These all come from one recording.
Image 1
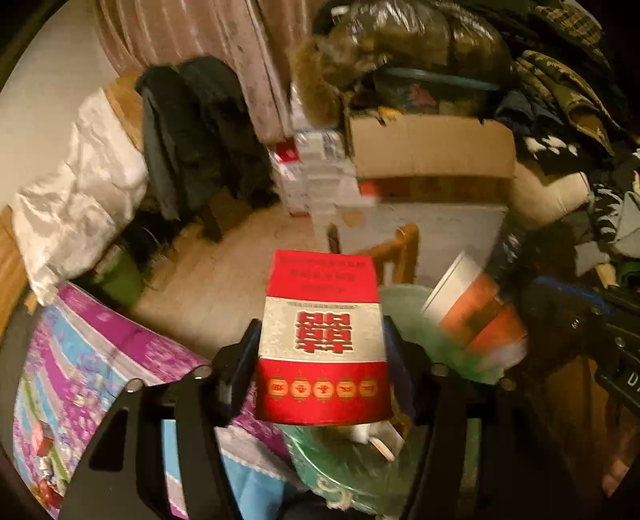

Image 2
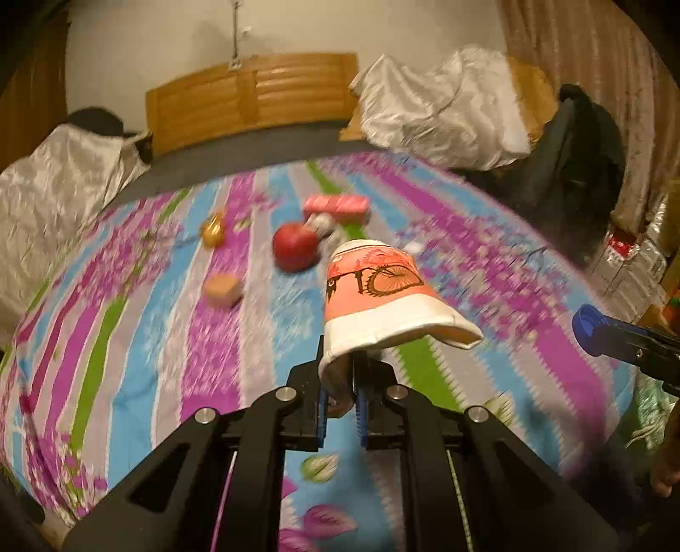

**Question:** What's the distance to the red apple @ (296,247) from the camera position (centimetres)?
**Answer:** 37.9 cm

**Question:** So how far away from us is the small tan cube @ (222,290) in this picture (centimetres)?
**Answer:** 31.9 cm

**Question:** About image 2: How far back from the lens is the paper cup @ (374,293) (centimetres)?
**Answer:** 9.1 cm

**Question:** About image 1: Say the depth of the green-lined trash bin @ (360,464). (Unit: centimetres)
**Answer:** 20.8 cm

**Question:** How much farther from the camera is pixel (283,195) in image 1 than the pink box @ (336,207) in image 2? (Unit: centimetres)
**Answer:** 77.6 cm

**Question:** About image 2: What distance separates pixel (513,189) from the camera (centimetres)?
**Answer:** 114.5 cm

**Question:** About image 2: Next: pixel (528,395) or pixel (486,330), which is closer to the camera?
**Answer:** pixel (528,395)

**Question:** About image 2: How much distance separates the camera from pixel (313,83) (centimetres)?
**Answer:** 136.8 cm

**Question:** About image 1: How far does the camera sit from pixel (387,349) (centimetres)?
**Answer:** 9.9 cm

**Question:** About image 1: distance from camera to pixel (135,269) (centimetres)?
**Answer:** 106.5 cm

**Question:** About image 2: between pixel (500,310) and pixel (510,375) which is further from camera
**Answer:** pixel (500,310)

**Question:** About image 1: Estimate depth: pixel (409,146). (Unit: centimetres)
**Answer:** 43.9 cm

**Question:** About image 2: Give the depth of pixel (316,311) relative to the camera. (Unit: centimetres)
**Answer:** 33.0 cm

